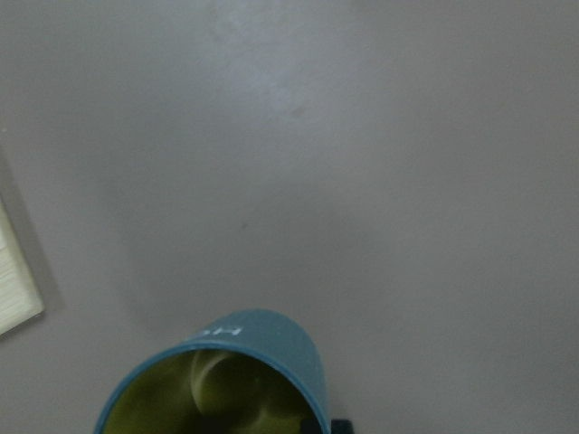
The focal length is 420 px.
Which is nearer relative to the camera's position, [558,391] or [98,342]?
[558,391]

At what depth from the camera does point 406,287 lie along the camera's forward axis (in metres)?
0.342

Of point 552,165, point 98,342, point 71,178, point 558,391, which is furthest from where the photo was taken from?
point 71,178

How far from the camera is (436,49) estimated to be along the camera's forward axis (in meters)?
0.368

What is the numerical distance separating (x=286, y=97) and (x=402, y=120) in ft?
0.345

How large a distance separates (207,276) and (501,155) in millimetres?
269

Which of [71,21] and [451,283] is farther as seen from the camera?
[71,21]

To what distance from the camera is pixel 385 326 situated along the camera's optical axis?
34.0cm

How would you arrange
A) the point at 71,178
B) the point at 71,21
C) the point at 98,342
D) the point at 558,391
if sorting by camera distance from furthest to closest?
the point at 71,21, the point at 71,178, the point at 98,342, the point at 558,391

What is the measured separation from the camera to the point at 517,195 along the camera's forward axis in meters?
0.341

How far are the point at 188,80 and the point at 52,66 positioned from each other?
0.144 m

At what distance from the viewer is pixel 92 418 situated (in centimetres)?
36.1

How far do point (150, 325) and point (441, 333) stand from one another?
24.4 centimetres

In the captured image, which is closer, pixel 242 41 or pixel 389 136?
pixel 389 136

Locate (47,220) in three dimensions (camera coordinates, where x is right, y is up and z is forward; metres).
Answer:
(-0.228, -0.004, 0.391)

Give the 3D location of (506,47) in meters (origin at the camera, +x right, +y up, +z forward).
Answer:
(0.186, 0.146, 0.361)

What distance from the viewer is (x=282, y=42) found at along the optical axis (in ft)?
1.271

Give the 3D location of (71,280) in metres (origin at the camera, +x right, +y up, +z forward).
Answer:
(-0.200, -0.059, 0.380)

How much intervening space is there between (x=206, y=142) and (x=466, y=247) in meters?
0.243

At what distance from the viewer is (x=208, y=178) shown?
0.378m

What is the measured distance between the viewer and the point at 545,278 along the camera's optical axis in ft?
1.080

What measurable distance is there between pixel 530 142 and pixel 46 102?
44.7cm

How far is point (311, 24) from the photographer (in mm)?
386
